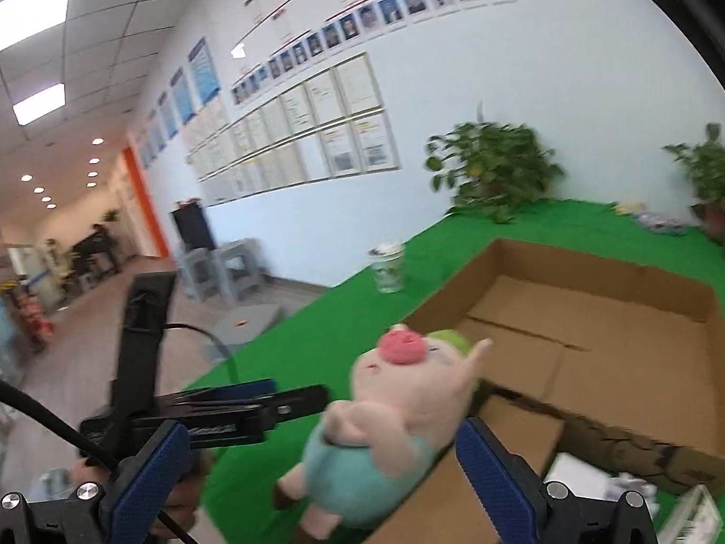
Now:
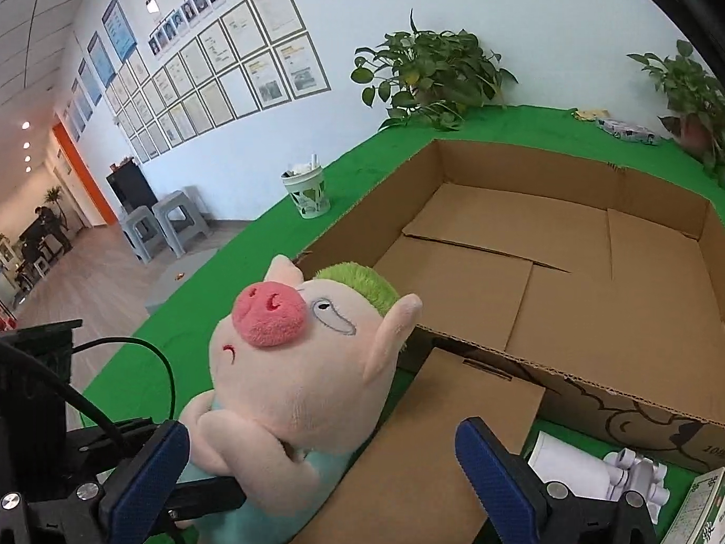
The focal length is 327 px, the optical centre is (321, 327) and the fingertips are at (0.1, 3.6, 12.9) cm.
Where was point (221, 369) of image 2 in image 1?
[364, 379]
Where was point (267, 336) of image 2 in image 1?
[403, 358]
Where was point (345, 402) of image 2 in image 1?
[443, 403]
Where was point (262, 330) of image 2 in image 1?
[399, 354]
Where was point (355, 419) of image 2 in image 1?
[445, 418]
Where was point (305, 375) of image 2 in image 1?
[423, 382]
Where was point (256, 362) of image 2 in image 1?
[393, 372]
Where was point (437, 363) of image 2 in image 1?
[492, 404]
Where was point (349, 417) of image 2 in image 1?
[442, 415]
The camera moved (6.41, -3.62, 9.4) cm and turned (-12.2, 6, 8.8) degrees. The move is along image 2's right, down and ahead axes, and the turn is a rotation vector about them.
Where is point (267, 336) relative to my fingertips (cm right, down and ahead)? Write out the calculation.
Same point in image 1: (403, 358)
Lens distortion: small
Without the rotation = (403, 358) rotated by (12.2, -6, -8.8) degrees = (366, 278)
Disparity in x = 366 − 267 = 99 px
Pixels from centre = 366 − 321 = 45 px
Depth = (focal length × move right − pixels from centre × move ahead) ÷ disparity = (327 × 6.41 − 45 × 9.4) ÷ 99 = (2096.07 − 423) ÷ 99 = 1673.07 ÷ 99 = 16.9 cm
Right of the camera = (x − centre x) × depth ÷ focal length = (267 − 321) × 16.9 ÷ 327 = -2.8 cm
Down from the camera = (y − centre y) × depth ÷ focal length = (336 − 327) × 16.9 ÷ 327 = 0.5 cm
From the fingertips = (right, down, depth) − fingertips = (-2.8, 0.5, 16.9) − (0.1, 3.6, 12.9) = (-2.9, -3.1, 4.0) cm
Between the fingers? no
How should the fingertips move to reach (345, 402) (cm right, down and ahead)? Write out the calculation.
Same point in image 1: (443, 403)
Lens distortion: too large to triangulate
Depth by eye ≈ 16.6 cm
Right of the camera = (x − centre x) × depth ÷ focal length = (345 − 321) × 16.6 ÷ 327 = 1.2 cm
Down from the camera = (y − centre y) × depth ÷ focal length = (402 − 327) × 16.6 ÷ 327 = 3.8 cm
From the fingertips = (right, down, depth) − fingertips = (1.2, 3.8, 16.6) − (0.1, 3.6, 12.9) = (1.1, 0.2, 3.7) cm
Between the fingers? no
